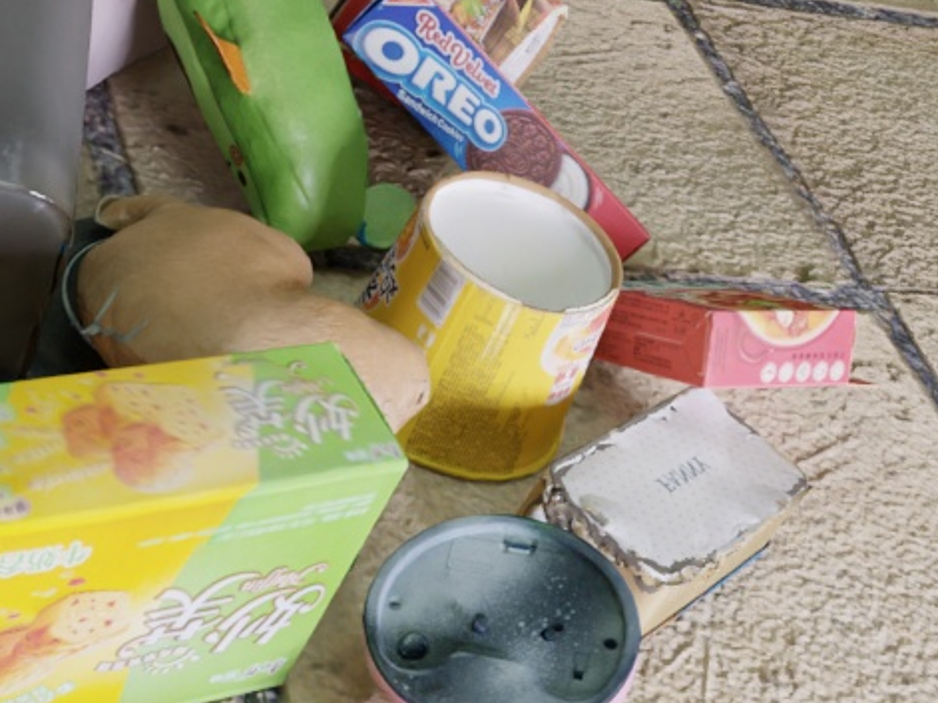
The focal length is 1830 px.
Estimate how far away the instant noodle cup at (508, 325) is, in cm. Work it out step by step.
Opposite edges: (535, 182), (422, 465)
True size ≈ 15.9 cm
Size in pixels = √((535 - 422)² + (465 - 182)²) = 305 px
Distance = focal length × true size / size in pixels = 1830 × 15.9 / 305 = 95.4 cm
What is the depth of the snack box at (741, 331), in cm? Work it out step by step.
Opposite edges: (600, 339), (854, 337)
True size ≈ 13.9 cm
Size in pixels = √((854 - 600)² + (339 - 337)²) = 254 px
Distance = focal length × true size / size in pixels = 1830 × 13.9 / 254 = 100.1 cm
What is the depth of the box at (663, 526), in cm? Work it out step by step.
Opposite edges: (642, 633), (802, 473)
True size ≈ 11.3 cm
Size in pixels = √((802 - 642)² + (633 - 473)²) = 226 px
Distance = focal length × true size / size in pixels = 1830 × 11.3 / 226 = 91.5 cm
